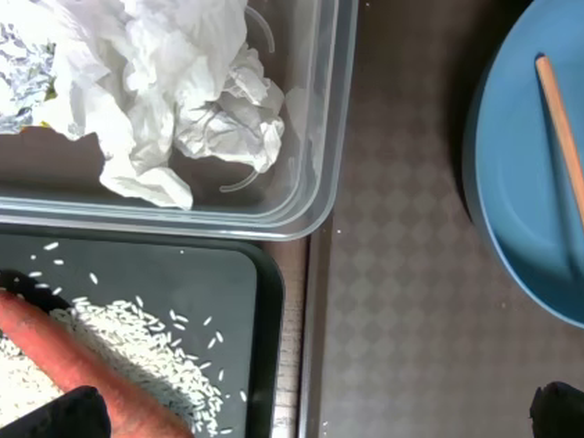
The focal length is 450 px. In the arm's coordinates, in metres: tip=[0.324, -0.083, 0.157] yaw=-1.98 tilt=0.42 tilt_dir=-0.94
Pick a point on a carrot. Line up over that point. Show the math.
Carrot: pixel (151, 431)
Going straight down, the gripper lands at: (250, 282)
Error right in the image ≈ -0.051 m
Error up in the image ≈ -0.071 m
Image right, in the arm's axes = (cos(yaw), sin(yaw)) = (cos(-1.98), sin(-1.98)) = (-0.398, -0.917)
Image up, in the arm's axes = (-sin(yaw), cos(yaw)) = (0.917, -0.398)
Move = error right * image right + error up * image up = -0.051 * (-0.398, -0.917) + (-0.071) * (0.917, -0.398) = (-0.045, 0.075) m
Target = tip + move = (0.324, -0.083) + (-0.045, 0.075) = (0.279, -0.008) m
Length of the move = sqrt((-0.045)^2 + 0.075^2) = 0.087 m
Lined up to begin with (within 0.02 m)? 0.087 >= 0.02, so no
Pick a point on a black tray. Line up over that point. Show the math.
Black tray: pixel (207, 277)
Going straight down, the gripper lands at: (250, 282)
Error right in the image ≈ -0.023 m
Error up in the image ≈ 0.003 m
Image right, in the arm's axes = (cos(yaw), sin(yaw)) = (cos(-1.98), sin(-1.98)) = (-0.398, -0.917)
Image up, in the arm's axes = (-sin(yaw), cos(yaw)) = (0.917, -0.398)
Move = error right * image right + error up * image up = -0.023 * (-0.398, -0.917) + 0.003 * (0.917, -0.398) = (0.012, 0.020) m
Target = tip + move = (0.324, -0.083) + (0.012, 0.020) = (0.336, -0.063) m
Length of the move = sqrt(0.012^2 + 0.020^2) = 0.023 m
Lined up to begin with (within 0.02 m)? 0.023 >= 0.02, so no
